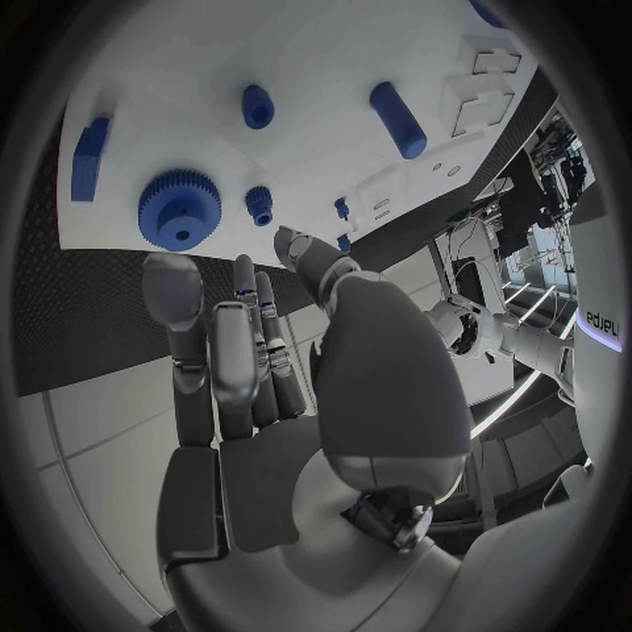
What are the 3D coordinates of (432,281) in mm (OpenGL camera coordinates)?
(1003, 229, -1262)

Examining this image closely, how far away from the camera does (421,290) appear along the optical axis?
1320 millimetres

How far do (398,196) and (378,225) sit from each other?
0.094 meters

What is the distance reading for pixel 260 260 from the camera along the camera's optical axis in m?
0.261

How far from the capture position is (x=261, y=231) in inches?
7.70

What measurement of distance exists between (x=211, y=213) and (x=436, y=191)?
1.104 ft

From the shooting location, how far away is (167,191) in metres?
0.077

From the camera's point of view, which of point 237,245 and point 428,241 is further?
point 428,241

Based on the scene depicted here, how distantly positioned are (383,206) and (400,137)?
0.189m

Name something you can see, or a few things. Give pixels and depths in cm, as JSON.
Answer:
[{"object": "blue gear", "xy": [179, 207], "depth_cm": 8.8}]

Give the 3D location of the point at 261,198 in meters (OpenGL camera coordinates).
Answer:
(-0.041, 0.077, -0.131)

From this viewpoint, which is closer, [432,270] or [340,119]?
[340,119]

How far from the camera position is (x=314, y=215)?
0.694ft

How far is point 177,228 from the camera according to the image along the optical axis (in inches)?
3.71

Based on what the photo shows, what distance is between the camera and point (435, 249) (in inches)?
31.27

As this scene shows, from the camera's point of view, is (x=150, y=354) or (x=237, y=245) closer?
(x=237, y=245)

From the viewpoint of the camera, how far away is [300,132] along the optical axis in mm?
98

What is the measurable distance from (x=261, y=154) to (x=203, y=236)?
6.5cm
